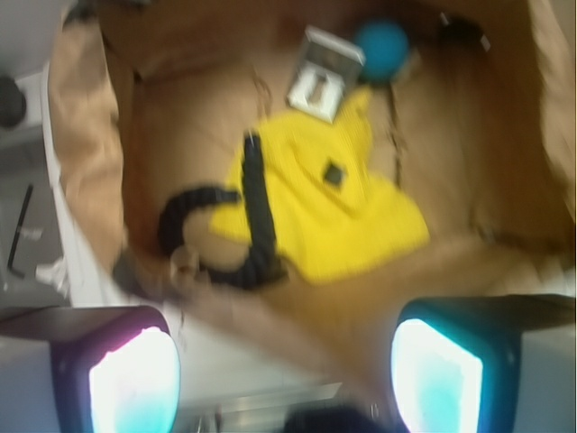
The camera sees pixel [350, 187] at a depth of 22.5 centimeters.
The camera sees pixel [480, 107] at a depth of 21.7 centimeters.
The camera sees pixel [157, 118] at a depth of 23.3 centimeters.
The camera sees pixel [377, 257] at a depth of 22.6 centimeters.
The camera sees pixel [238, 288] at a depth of 22.1 centimeters.
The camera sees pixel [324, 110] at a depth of 23.1 centimeters.
